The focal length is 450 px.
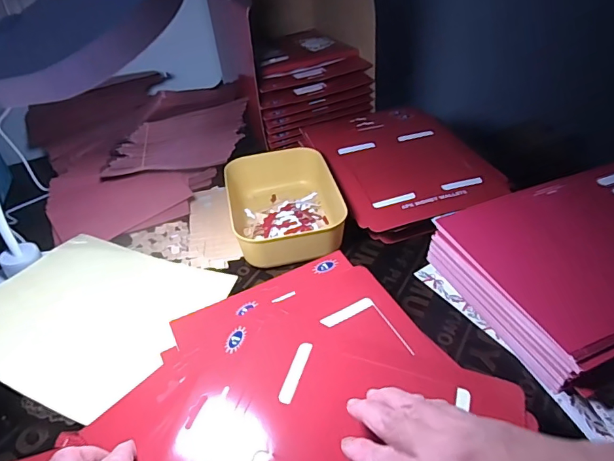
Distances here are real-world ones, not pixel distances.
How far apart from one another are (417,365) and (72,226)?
1.625 feet

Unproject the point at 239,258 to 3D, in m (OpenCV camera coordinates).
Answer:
(-0.086, 0.035, 0.571)

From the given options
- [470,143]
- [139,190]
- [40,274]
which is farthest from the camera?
[470,143]

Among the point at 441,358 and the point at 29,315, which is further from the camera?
the point at 29,315

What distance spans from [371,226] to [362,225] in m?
0.01

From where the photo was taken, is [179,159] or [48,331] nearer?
[48,331]

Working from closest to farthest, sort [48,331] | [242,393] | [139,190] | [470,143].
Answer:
[242,393], [48,331], [139,190], [470,143]

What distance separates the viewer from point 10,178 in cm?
75.7

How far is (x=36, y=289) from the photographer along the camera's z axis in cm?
49.1

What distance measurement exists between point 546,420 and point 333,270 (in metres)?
0.24

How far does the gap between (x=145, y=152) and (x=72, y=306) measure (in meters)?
0.25

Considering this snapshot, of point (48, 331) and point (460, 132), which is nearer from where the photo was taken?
point (48, 331)

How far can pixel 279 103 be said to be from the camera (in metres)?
0.73

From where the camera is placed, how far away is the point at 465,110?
1.32 meters

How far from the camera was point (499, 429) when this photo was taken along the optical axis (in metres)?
0.26

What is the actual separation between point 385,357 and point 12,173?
2.350ft

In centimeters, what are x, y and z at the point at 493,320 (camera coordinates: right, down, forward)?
(16.7, 8.0, 40.2)

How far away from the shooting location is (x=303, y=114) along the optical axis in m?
0.76

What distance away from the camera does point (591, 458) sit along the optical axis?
0.23 m

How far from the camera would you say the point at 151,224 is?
63.4cm

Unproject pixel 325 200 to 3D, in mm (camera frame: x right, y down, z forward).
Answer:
(26, -42, 642)

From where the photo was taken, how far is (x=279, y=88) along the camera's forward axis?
2.373 ft

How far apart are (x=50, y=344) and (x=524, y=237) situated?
501 millimetres
